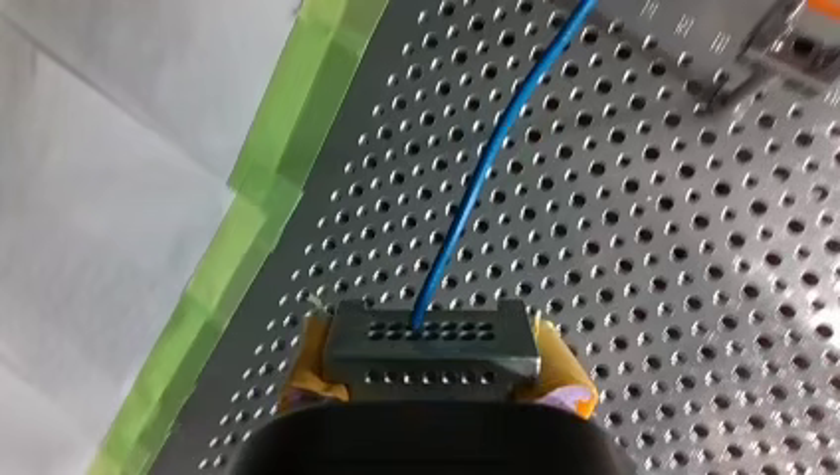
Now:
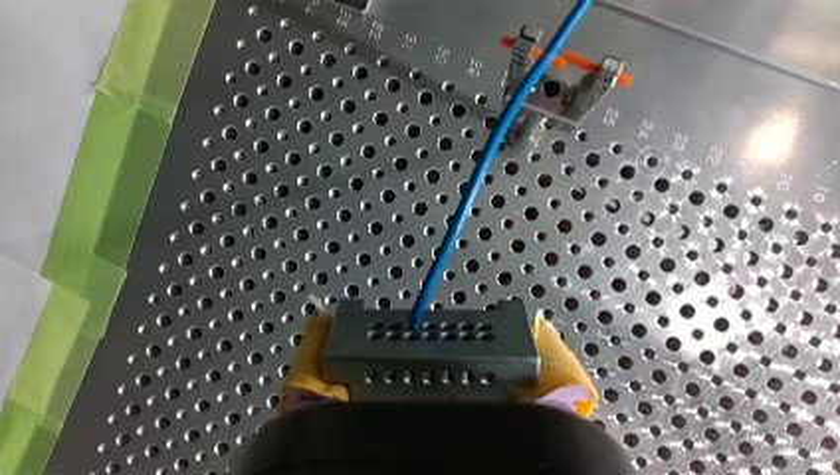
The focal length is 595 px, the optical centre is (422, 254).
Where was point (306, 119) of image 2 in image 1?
[492, 64]
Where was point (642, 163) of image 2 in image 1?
out of view
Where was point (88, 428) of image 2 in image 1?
[248, 332]
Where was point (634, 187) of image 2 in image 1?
out of view
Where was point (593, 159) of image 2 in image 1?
[805, 138]
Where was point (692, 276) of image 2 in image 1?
out of view
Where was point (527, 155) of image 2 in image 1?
[729, 125]
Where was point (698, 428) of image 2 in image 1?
out of view
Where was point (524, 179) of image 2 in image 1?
[719, 151]
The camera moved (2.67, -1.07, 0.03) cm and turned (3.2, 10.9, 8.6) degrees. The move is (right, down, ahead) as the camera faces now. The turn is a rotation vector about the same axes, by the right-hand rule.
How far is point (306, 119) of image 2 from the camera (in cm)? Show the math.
Same point in image 1: (492, 64)
Lens distortion: small
With the camera's turn undone = (492, 64) rotated by (-3.2, -10.9, -8.6) degrees = (352, 100)
Disparity in x = 352 - 306 = 46 px
Pixels from centre = 352 - 422 = -70 px
Depth = (focal length * move right - pixels from centre * move ahead) / disparity = (595 * 2.67 - (-70) * 0.03) / 46 = (1588.65 - (-2.1)) / 46 = 1590.75 / 46 = 34.6 cm
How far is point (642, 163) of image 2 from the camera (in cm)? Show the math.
Same point in image 1: out of view, so can't triangulate
Depth ≈ 33.2 cm
